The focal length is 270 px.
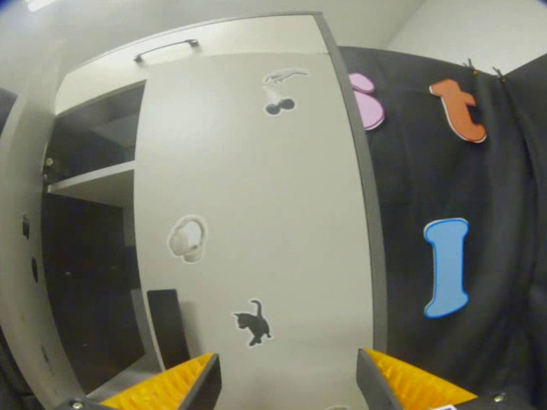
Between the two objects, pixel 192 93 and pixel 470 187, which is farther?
pixel 470 187

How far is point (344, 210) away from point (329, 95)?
0.172 metres

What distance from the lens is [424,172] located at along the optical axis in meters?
0.609

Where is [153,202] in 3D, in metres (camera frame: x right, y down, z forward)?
(-0.144, -0.007, 0.299)

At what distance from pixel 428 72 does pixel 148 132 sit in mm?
875

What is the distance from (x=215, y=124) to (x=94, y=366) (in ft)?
1.770

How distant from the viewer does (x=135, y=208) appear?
29.9cm

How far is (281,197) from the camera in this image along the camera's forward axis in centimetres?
29.0

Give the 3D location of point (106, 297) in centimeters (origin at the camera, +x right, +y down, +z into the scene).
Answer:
(-37.0, 21.2, 47.0)

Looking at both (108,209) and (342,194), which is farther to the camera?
(108,209)

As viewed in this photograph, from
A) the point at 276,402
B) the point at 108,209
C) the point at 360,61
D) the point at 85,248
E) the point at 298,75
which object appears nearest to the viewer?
the point at 276,402

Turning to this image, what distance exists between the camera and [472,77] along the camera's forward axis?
0.685m

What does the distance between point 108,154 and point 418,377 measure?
2.315ft

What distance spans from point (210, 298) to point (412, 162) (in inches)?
23.75

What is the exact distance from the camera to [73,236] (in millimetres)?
412

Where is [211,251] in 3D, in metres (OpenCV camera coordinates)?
(-0.068, 0.057, 0.282)

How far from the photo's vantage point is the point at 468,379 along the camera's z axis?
481mm

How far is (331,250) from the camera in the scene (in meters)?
0.275

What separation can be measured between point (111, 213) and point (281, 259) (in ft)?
1.604

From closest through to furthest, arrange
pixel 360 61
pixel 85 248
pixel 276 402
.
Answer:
pixel 276 402, pixel 85 248, pixel 360 61

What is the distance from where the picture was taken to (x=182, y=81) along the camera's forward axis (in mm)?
339

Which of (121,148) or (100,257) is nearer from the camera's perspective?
(100,257)

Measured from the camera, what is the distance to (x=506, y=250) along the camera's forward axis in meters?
0.530
